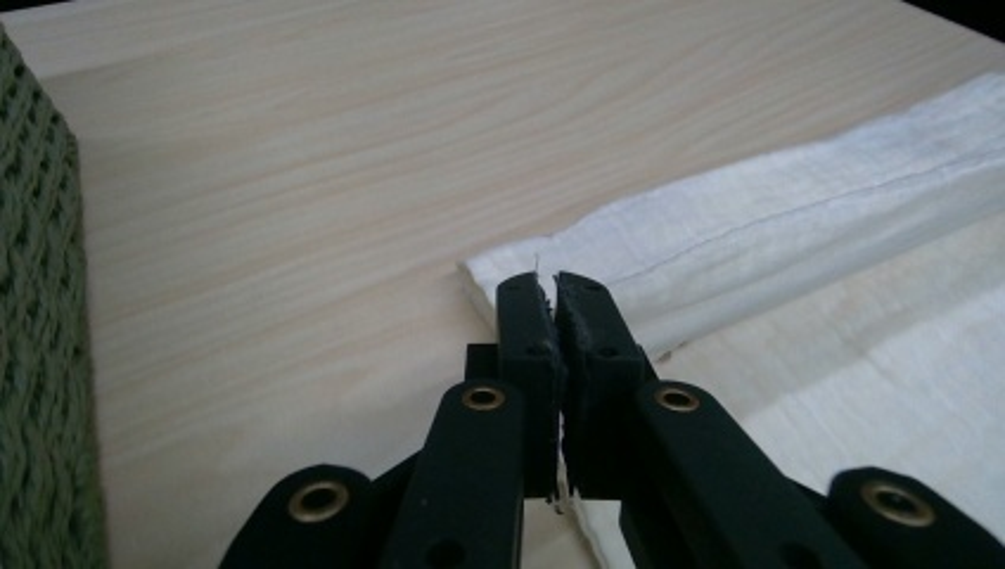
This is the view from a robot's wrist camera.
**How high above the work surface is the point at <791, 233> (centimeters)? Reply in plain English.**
Relative to the work surface, the height of the point at <791, 233> is 2.1 cm.

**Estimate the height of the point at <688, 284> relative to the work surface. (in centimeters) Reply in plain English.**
The point at <688, 284> is 1.7 cm above the work surface.

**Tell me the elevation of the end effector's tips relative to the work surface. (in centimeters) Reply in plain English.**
The fingertips are 5.6 cm off the work surface.

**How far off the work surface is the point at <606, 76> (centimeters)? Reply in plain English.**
The point at <606, 76> is 0.0 cm above the work surface.

